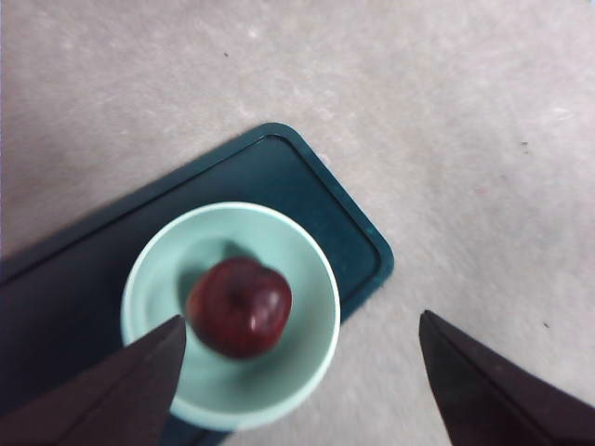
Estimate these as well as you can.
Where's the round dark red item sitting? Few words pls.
in the pale green bowl
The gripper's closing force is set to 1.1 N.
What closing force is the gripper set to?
The gripper's closing force is set to 1.1 N.
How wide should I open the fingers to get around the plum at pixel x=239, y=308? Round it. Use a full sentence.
The plum at pixel x=239, y=308 is approximately 0.06 m in width.
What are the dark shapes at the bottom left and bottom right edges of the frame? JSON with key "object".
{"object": "gripper fingers"}
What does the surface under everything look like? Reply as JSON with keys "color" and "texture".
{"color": "grey-beige", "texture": "mottled"}
